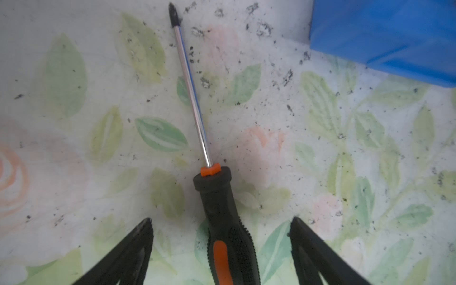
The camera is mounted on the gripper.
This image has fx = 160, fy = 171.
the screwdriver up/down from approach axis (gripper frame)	Down 1.2 centimeters
